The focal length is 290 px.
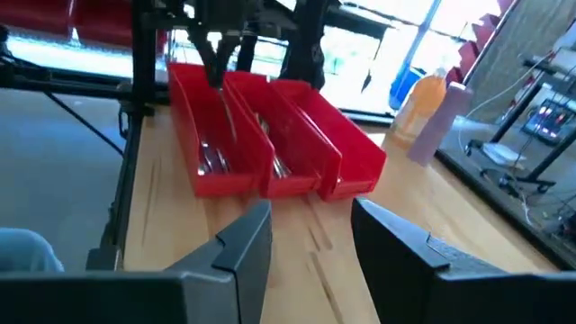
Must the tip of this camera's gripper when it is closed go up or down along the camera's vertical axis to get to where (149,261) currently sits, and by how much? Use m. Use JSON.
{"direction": "down", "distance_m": 0.095}

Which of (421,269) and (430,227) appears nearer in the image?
(421,269)

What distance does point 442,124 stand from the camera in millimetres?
687

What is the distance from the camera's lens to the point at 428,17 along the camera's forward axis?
11.113ft

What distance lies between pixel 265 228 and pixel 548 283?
0.06 m

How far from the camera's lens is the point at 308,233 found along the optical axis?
1.447 ft

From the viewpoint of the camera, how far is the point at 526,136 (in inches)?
144.39

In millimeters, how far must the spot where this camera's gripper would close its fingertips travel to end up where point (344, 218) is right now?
399

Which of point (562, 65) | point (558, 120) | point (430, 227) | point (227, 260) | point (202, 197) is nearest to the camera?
point (227, 260)

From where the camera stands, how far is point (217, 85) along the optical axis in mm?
447

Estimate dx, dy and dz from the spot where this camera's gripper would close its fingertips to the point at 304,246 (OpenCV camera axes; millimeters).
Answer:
(14, 100, 310)

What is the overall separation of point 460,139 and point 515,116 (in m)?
0.65

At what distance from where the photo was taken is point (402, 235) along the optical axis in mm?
75

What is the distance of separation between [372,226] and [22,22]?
2312mm

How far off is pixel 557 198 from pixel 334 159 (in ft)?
10.71

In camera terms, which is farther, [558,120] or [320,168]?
[558,120]

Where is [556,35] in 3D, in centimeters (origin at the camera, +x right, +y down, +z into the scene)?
(284.8, -135.2, 306.8)

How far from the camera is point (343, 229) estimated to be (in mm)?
469

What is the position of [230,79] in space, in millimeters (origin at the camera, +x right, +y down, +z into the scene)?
(-119, -176, 615)

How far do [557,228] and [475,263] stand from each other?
3.03 m

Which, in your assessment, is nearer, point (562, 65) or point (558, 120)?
point (562, 65)

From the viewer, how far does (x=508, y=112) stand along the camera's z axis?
127.50 inches

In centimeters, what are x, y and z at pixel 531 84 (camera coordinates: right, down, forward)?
(269.2, -87.4, 318.8)

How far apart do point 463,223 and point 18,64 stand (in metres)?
0.89

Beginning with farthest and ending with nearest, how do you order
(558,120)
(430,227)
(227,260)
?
(558,120)
(430,227)
(227,260)

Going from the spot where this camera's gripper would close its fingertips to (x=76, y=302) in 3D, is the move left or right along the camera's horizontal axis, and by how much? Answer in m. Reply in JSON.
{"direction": "left", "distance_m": 0.035}

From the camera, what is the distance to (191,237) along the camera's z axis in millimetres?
379
